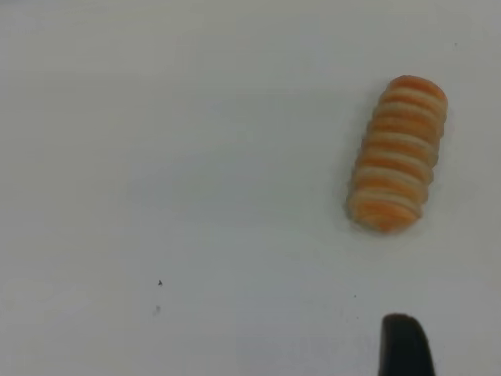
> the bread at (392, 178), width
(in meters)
0.062 m
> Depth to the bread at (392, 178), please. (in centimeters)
49.0 cm
